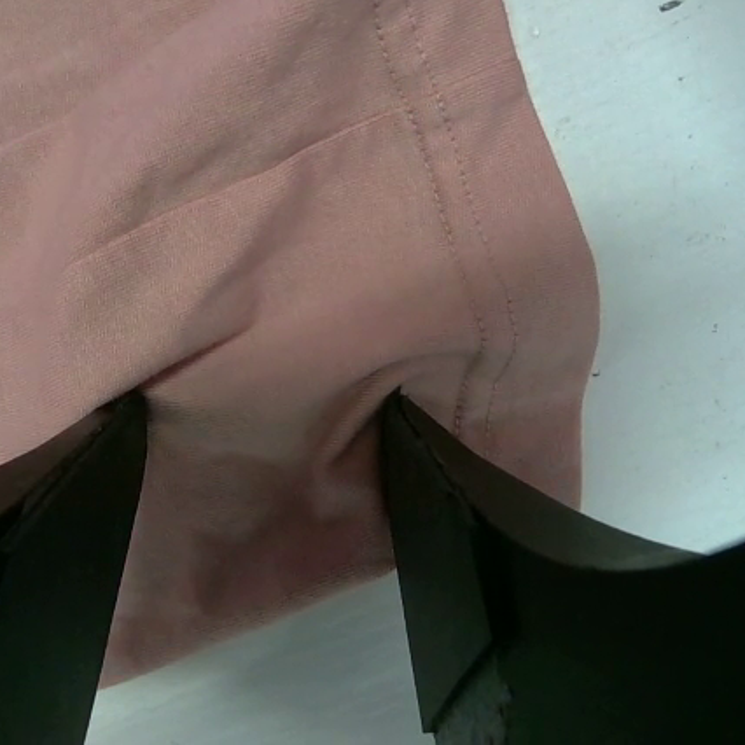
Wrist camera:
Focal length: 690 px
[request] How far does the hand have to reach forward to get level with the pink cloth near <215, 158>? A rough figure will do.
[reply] Something like 0.03m.
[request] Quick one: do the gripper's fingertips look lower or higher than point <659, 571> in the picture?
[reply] The gripper's fingertips are higher in the picture.
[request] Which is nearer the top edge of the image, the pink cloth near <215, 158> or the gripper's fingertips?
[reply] The pink cloth near <215, 158> is closer to the top edge than the gripper's fingertips.
